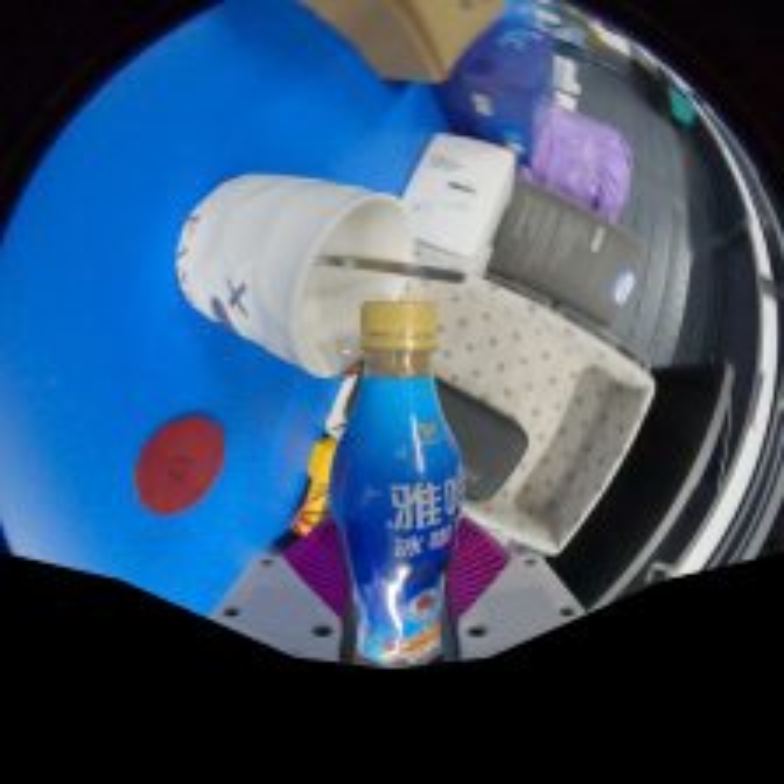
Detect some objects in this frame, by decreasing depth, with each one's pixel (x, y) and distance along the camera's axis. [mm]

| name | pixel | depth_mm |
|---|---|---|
| polka dot storage box | [579, 404] | 360 |
| cardboard box | [561, 250] | 312 |
| white box | [456, 197] | 260 |
| red round coaster | [180, 463] | 176 |
| white paper cup | [250, 250] | 90 |

